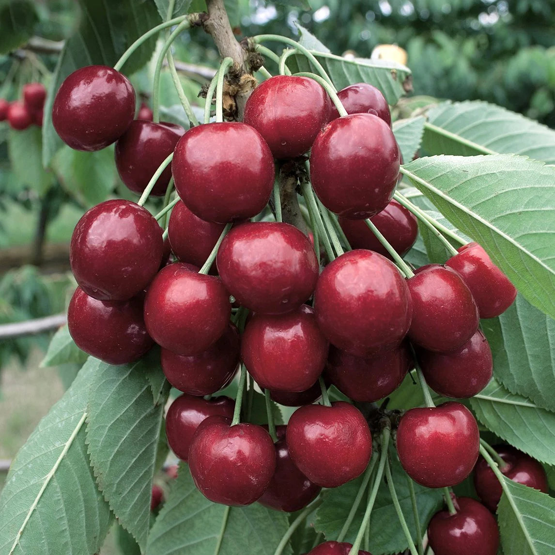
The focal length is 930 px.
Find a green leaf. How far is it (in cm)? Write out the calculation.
Location: (125, 441)
Opposite edges: (118, 367), (143, 548)
Size in pixels = sqrt((143 - 118)^2 + (548 - 367)^2) = 183 px
True size ≈ 5.6 cm
Distance from the camera = focal length * true size / size in pixels = 930 * 5.6 / 183 = 28.5 cm
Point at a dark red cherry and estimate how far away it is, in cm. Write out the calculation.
Location: (363, 303)
Opposite edges: (346, 253), (377, 351)
Size in pixels = sqrt((377 - 346)^2 + (351 - 253)^2) = 103 px
True size ≈ 2.6 cm
Distance from the camera = focal length * true size / size in pixels = 930 * 2.6 / 103 = 23.5 cm
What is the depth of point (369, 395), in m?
0.256
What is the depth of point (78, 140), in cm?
28.5
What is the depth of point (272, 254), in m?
0.231
